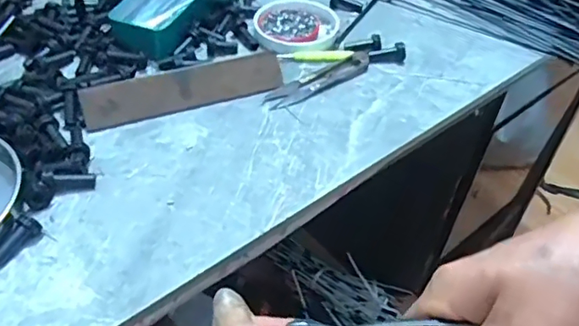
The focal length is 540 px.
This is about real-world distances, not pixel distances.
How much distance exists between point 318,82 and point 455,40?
0.599 feet

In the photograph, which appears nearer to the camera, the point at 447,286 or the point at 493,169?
the point at 447,286

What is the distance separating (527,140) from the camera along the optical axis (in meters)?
1.45

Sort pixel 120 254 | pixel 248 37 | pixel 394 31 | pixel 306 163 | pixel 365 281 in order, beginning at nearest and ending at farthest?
pixel 120 254
pixel 306 163
pixel 248 37
pixel 394 31
pixel 365 281

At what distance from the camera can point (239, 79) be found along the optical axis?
516mm

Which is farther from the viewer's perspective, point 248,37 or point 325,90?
point 248,37

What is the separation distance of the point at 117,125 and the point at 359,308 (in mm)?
817

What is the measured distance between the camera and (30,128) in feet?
1.49

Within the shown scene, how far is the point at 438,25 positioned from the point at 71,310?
0.48 m

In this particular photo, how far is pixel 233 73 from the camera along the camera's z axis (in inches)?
20.26

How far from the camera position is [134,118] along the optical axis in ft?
1.59

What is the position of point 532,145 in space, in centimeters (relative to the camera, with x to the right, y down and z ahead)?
(66.7, -4.9, 147.5)

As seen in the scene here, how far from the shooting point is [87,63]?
0.53 m

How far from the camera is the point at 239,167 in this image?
1.461 ft

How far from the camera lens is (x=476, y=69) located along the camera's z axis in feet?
1.84

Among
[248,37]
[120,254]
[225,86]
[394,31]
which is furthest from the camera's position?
[394,31]

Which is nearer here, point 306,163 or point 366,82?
point 306,163

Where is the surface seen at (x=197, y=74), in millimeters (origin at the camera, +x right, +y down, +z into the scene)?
(-85, -82, 502)

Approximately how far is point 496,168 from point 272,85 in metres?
1.23

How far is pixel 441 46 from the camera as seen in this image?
58.7 cm

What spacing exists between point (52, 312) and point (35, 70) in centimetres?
27.3

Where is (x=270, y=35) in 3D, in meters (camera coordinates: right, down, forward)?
(-0.020, -0.136, 0.575)

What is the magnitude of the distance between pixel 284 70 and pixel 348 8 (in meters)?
0.15
